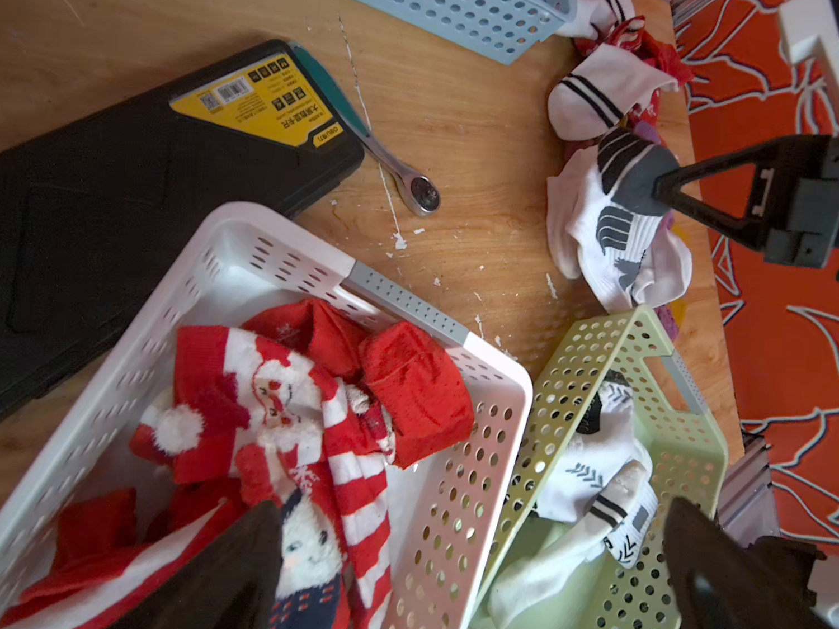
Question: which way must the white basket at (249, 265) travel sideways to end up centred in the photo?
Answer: Right

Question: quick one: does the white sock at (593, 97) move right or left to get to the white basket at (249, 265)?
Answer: Left

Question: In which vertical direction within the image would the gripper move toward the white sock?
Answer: Up

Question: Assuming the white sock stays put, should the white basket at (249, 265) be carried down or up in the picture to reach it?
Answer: Up

